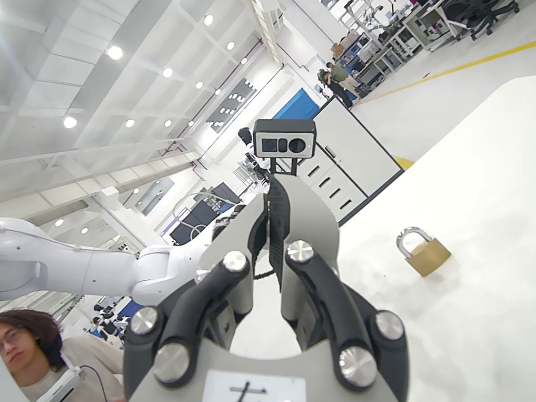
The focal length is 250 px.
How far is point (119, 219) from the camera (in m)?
4.80
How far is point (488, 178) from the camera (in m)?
0.33
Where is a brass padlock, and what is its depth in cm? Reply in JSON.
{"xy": [429, 254], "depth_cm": 29.4}
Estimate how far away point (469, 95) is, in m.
2.15
